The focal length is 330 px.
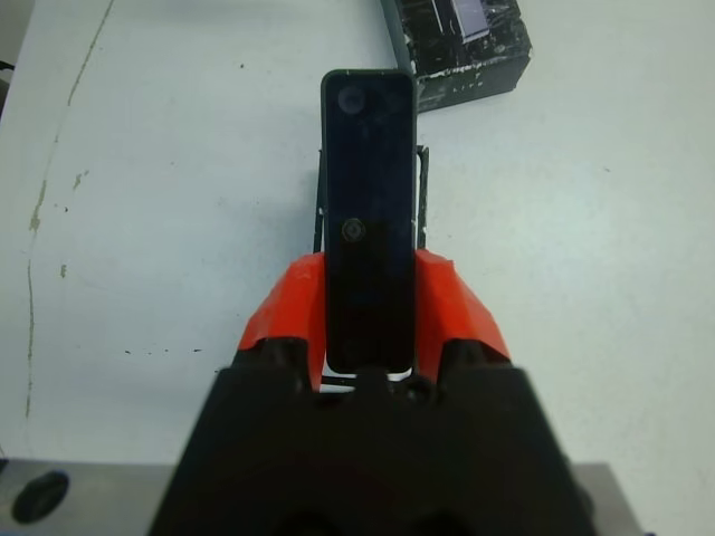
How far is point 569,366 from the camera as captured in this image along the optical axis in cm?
16.0

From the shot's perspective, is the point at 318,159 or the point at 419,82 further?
the point at 318,159

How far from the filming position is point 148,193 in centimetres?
17.6

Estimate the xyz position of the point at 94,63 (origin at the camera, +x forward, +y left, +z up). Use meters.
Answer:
(0.185, 0.156, 0.129)

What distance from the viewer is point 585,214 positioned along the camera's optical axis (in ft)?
0.542

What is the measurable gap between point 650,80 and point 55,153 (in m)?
0.324

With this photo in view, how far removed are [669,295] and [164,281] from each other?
25.2cm

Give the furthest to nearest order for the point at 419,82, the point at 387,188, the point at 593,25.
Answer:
the point at 593,25 → the point at 419,82 → the point at 387,188

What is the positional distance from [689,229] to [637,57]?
95 mm

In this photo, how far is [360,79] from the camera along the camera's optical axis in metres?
0.102

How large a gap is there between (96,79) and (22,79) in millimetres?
51

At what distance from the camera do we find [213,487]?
0.043m

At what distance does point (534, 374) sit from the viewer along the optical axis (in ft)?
0.525

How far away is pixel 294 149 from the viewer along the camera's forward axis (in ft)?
0.573

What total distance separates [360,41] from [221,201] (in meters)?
0.113

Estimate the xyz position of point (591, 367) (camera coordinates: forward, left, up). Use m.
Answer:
(0.159, -0.107, -0.038)

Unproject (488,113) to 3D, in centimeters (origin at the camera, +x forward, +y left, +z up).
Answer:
(17.2, -6.2, 9.1)

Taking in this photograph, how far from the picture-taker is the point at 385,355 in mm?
114

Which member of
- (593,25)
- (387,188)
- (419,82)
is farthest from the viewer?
(593,25)

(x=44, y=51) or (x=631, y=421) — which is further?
(x=44, y=51)

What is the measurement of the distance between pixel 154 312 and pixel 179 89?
12.1cm

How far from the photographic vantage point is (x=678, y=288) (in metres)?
0.160
